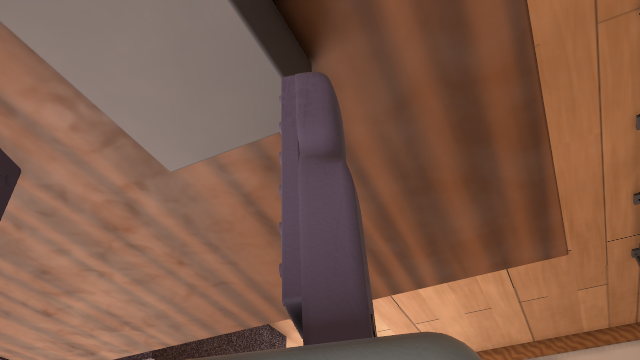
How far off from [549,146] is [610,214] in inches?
68.04

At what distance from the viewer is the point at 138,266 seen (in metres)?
0.447

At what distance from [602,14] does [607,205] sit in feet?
2.791

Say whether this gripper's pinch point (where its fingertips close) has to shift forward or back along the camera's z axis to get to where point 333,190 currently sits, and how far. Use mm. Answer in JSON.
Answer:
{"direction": "back", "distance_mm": 30}

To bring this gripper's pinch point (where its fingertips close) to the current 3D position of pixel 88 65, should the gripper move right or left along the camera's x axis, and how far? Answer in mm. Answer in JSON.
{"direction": "left", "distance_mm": 94}

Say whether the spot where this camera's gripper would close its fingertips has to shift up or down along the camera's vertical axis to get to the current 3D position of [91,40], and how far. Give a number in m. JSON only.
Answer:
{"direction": "up", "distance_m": 0.041}

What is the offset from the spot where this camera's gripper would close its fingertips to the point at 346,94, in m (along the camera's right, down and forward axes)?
(0.024, -0.033, 0.179)

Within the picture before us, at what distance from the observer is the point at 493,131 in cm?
32.5

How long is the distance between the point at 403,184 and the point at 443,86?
9.3 centimetres

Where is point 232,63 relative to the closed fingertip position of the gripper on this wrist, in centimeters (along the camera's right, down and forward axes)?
(-3.1, -3.4, 10.4)

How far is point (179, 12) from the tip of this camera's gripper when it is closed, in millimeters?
108

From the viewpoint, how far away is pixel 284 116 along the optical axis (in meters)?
0.103

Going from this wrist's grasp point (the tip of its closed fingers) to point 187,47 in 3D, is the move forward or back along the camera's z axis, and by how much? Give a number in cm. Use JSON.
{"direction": "forward", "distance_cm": 9.7}

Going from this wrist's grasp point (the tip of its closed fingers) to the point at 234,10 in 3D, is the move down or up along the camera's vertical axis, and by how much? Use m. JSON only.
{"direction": "up", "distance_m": 0.050}

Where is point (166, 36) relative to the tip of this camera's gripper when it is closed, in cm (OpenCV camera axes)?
(-5.6, -4.2, 9.2)

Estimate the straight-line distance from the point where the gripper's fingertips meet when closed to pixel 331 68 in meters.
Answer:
0.170

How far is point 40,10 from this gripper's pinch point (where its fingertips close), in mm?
140

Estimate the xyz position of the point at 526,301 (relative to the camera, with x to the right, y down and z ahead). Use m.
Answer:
(0.982, 0.577, 2.362)

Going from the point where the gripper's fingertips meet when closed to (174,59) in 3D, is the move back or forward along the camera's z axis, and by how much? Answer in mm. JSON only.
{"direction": "forward", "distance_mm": 101}

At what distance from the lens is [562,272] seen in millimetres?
2145
